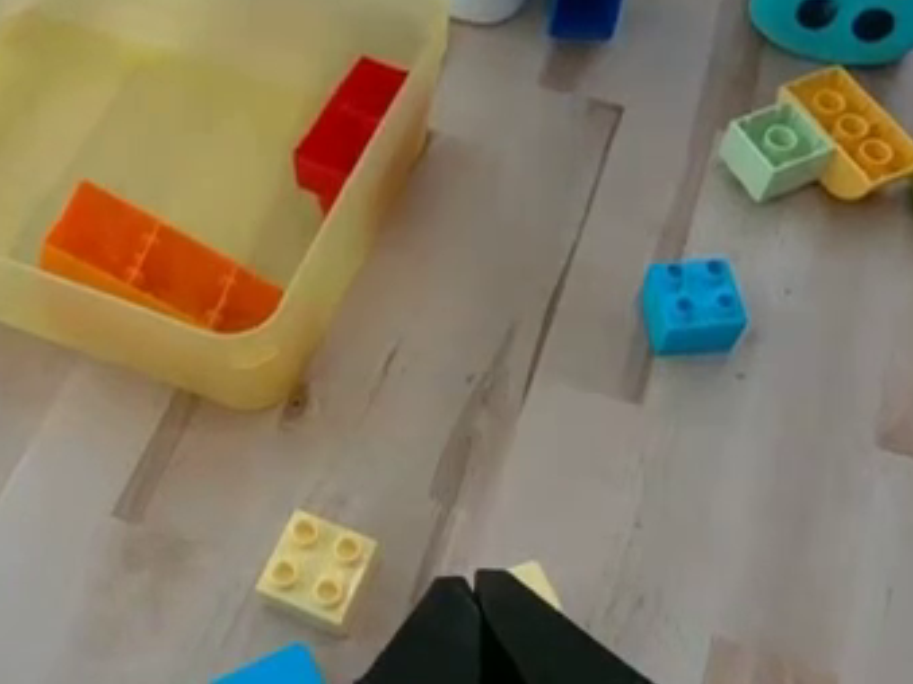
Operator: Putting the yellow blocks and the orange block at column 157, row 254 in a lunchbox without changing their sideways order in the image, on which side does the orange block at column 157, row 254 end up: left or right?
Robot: Left.
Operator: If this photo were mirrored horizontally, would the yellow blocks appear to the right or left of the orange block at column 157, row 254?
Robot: Left.
